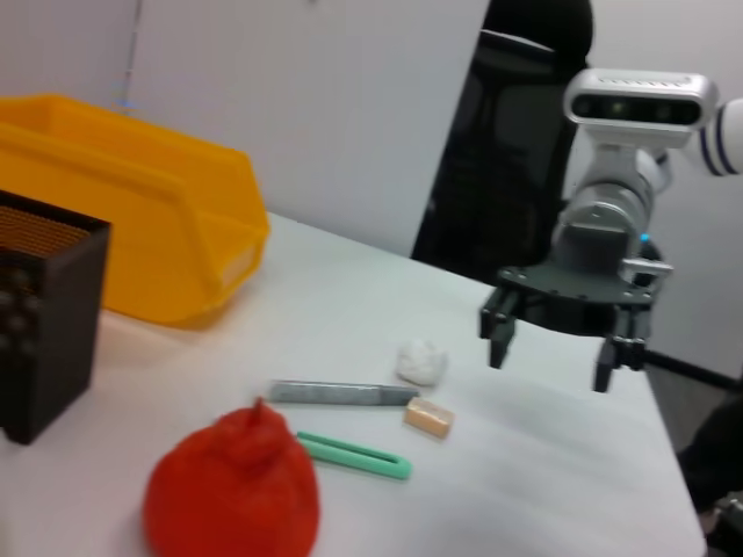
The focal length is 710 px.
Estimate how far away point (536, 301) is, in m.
0.402
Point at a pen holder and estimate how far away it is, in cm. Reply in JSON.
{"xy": [60, 341], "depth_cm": 37.9}
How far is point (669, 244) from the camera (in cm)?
250.7
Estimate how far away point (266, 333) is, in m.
0.571
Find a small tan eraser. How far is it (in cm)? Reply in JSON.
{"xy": [426, 417], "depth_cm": 49.4}
